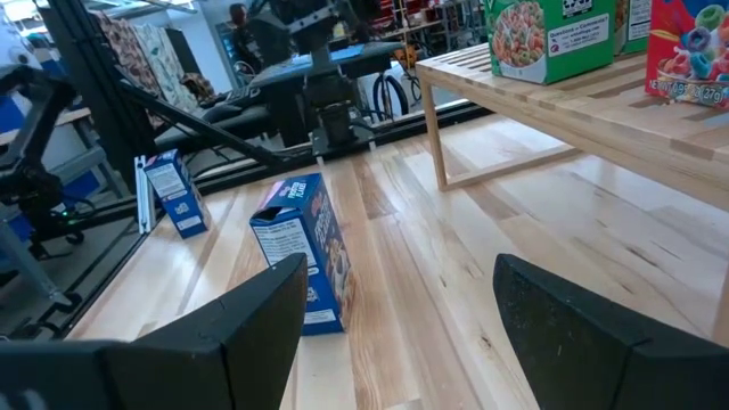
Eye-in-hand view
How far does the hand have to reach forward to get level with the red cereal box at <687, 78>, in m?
0.06 m
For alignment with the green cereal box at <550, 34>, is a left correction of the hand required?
No
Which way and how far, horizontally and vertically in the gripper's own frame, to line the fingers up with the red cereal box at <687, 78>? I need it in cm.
11 cm to the right; 5 cm up
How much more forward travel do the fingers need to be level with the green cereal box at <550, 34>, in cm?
13 cm
